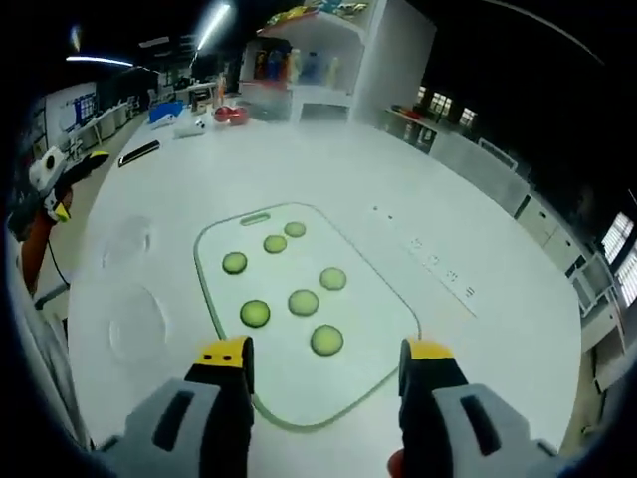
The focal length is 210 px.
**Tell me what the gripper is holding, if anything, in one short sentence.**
The gripper isn't holding anything; its jaws are open and empty.

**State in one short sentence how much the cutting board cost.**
I can't tell the cutting board's price from the photo.

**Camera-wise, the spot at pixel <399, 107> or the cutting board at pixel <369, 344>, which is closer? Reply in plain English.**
The spot at pixel <399, 107> and the cutting board at pixel <369, 344> differ in depth, and the closer of them is the cutting board at pixel <369, 344>.

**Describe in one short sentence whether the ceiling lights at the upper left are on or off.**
The ceiling lights at the upper left are on.

